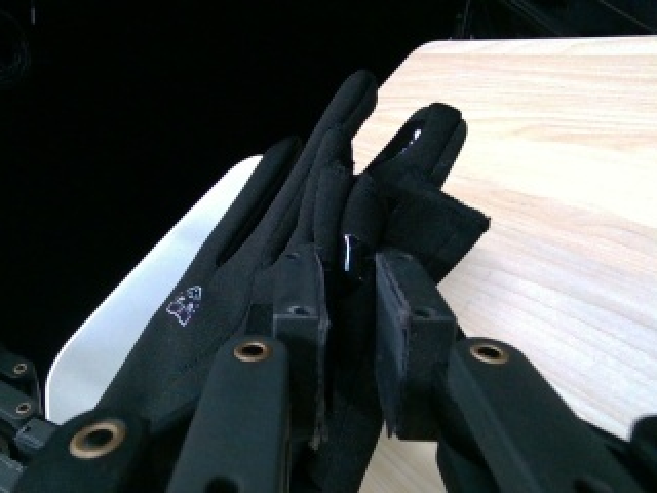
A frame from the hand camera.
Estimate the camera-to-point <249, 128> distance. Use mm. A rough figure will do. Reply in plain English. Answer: That's 1100 millimetres.
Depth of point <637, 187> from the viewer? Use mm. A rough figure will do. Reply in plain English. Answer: It's roughly 303 millimetres from the lens.
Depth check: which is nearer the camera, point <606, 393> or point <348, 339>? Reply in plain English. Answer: Point <348, 339>.
